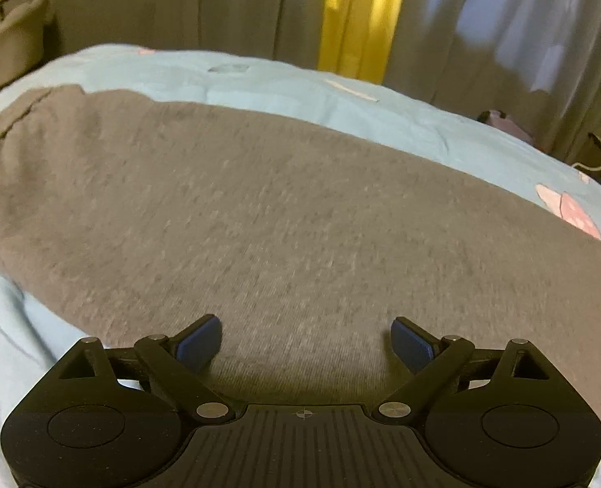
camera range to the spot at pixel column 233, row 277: 0.171 meters
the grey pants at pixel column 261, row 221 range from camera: 0.199 meters
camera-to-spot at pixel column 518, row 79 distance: 1.006 meters
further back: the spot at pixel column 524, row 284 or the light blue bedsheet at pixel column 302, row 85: the light blue bedsheet at pixel column 302, row 85
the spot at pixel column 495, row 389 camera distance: 0.059 meters
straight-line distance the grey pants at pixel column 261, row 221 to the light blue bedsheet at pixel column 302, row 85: 0.273 meters
